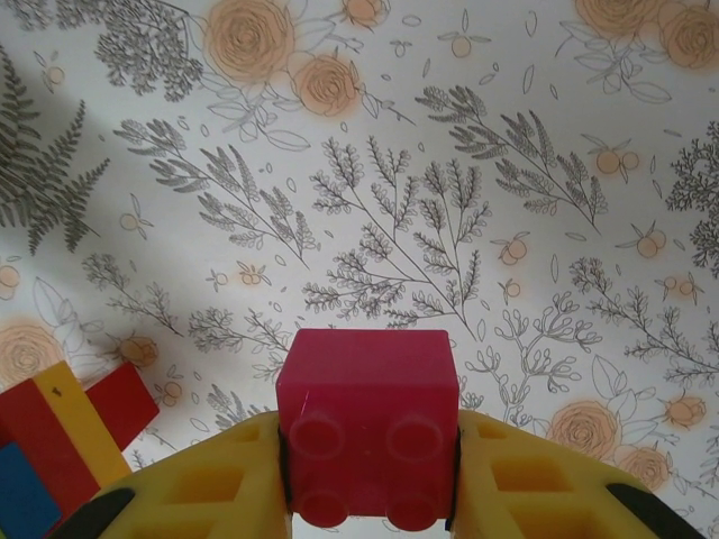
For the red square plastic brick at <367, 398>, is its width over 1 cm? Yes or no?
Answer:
yes
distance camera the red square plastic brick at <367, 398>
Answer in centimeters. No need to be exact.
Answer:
7
